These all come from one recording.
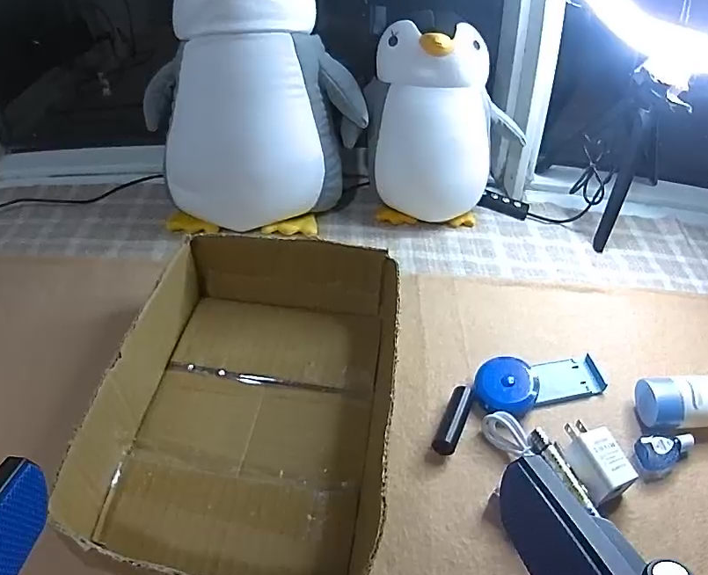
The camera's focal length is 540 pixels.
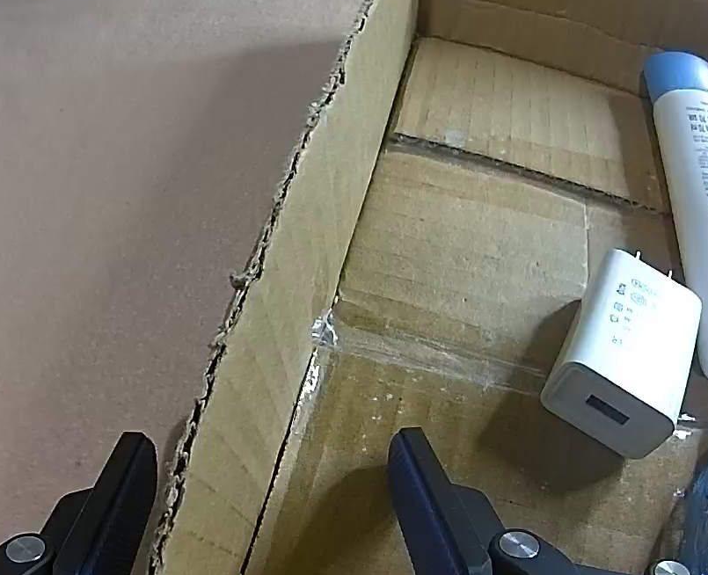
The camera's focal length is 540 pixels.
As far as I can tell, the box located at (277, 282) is 9.7 centimetres from the camera.
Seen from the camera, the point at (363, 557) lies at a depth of 11.6 centimetres.
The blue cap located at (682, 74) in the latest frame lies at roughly 18.1 centimetres from the camera.
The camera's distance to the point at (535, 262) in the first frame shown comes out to 52.5 centimetres.
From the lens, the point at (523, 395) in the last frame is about 14.1 centimetres away.
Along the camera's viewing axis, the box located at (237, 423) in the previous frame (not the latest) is 35.4 centimetres out.
